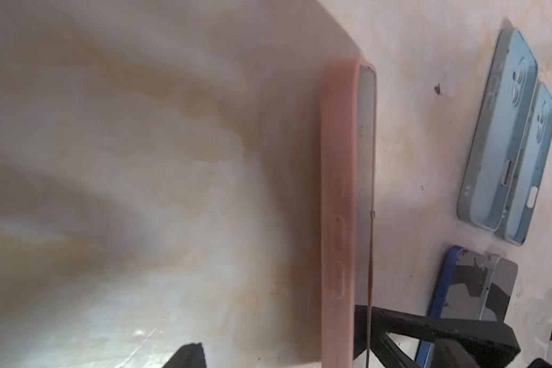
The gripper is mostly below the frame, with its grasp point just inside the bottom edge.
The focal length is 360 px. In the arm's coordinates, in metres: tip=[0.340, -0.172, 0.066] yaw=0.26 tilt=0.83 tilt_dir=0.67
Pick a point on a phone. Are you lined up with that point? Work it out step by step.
Phone: at (476, 276)
Spot straight below the gripper: (210, 287)
Offset right in the picture ≈ 0.237 m
Offset up in the picture ≈ -0.075 m (as if seen from straight overhead; perspective puts the point's pixel above the landing spot)
Picture right, in the arm's axes = (cos(yaw), sin(yaw)) = (cos(0.26), sin(0.26)) = (0.966, 0.257)
Picture up, in the arm's axes = (-sin(yaw), cos(yaw)) = (-0.257, 0.966)
Move = offset right × picture right + offset up × picture up = 0.237 × (0.966, 0.257) + (-0.075) × (-0.257, 0.966) = (0.248, -0.012) m
Goal = tip + move = (0.340, -0.172) + (0.248, -0.012) = (0.588, -0.184) m
Distance to move = √(0.248² + (-0.012)²) = 0.248 m
Lined up (within 0.02 m)? 0.248 ≥ 0.02, so no
